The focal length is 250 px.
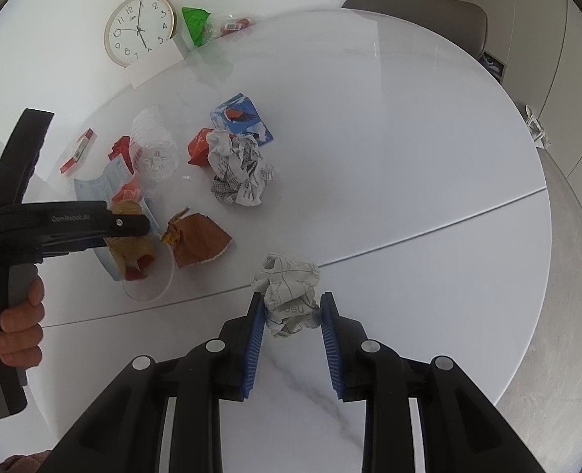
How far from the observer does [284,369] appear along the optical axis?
0.153 m

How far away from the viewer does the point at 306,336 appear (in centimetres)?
16.0

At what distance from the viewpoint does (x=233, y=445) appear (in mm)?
132

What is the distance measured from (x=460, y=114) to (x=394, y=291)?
230 millimetres

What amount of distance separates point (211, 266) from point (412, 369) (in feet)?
0.575

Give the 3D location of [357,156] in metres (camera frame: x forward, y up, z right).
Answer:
(0.217, 0.075, 0.062)

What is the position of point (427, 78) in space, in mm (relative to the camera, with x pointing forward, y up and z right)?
(254, 222, 190)

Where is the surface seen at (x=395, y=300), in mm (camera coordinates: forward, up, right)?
(156, -44, 72)

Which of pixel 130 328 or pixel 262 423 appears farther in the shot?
pixel 130 328

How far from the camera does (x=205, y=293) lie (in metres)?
0.193

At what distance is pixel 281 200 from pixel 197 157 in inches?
4.23

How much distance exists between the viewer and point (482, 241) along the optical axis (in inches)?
6.05

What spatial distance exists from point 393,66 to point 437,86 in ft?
0.255

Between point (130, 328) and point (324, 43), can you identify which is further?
point (324, 43)

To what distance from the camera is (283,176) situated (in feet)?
0.743

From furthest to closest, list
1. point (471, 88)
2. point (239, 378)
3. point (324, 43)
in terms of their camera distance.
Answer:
1. point (324, 43)
2. point (471, 88)
3. point (239, 378)

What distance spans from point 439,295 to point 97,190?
1.275 feet

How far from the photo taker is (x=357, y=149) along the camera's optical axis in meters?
0.221

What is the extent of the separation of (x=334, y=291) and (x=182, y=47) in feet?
2.594

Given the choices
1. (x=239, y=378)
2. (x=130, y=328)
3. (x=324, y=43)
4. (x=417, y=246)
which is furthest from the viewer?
(x=324, y=43)

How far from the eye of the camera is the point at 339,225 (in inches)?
7.52

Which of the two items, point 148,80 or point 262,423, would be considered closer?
point 262,423

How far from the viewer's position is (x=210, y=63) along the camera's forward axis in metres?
0.441
